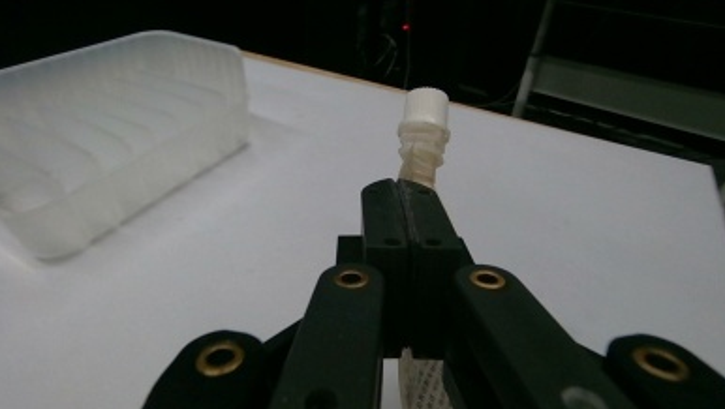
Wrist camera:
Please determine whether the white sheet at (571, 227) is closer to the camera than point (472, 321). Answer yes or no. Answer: No.
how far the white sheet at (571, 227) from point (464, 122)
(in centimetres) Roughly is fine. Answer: 19 centimetres.
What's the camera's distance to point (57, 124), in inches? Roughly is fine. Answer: 14 inches.
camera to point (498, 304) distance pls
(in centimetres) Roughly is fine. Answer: 7 centimetres.
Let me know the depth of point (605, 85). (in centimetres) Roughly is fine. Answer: 145 centimetres.
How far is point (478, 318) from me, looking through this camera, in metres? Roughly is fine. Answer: 0.06 metres.
